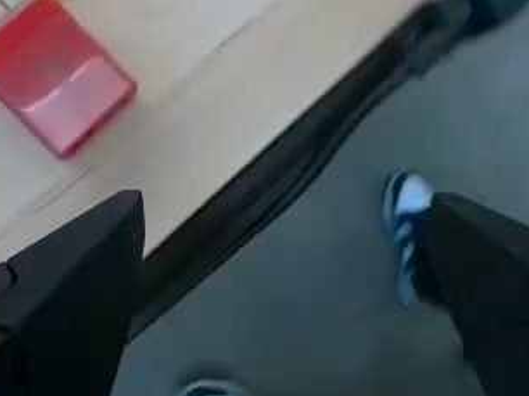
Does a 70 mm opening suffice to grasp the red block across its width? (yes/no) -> Yes.
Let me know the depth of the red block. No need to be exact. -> 226 mm.
